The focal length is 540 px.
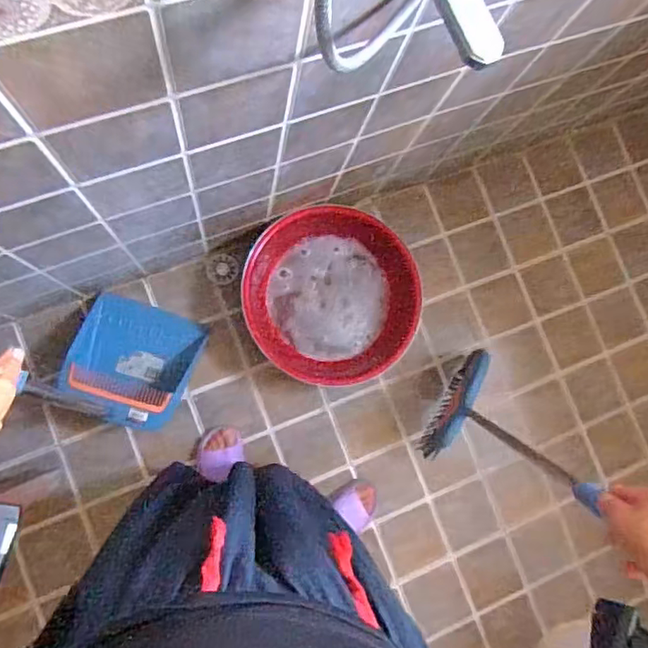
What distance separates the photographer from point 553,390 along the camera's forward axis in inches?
51.47

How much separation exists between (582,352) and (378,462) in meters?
0.591

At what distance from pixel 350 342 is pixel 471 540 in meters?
0.540

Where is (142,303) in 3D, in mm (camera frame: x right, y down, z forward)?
(-403, -46, 1205)

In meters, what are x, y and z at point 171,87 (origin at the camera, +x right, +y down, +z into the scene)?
(-0.158, -0.246, 0.566)

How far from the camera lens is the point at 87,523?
1.153m

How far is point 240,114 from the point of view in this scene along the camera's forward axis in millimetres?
678

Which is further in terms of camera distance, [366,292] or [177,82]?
[366,292]

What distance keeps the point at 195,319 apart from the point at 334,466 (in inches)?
18.02

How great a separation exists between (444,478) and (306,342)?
1.471 feet

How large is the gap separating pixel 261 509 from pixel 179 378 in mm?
555

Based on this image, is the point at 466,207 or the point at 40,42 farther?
the point at 466,207

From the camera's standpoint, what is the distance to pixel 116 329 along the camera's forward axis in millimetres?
1160

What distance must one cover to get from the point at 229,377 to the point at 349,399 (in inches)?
10.84

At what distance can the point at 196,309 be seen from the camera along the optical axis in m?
1.229

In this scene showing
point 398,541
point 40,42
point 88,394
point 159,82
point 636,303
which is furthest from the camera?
point 636,303

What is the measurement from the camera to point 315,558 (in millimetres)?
517

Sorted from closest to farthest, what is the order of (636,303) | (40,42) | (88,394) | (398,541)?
(40,42), (88,394), (398,541), (636,303)

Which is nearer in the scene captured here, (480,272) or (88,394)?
(88,394)

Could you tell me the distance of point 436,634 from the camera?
1183mm

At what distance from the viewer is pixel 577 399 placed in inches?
52.35

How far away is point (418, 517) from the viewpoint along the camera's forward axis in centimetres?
124.5

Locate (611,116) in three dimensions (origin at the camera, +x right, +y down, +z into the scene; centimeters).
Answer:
(72.0, -51.9, 136.2)
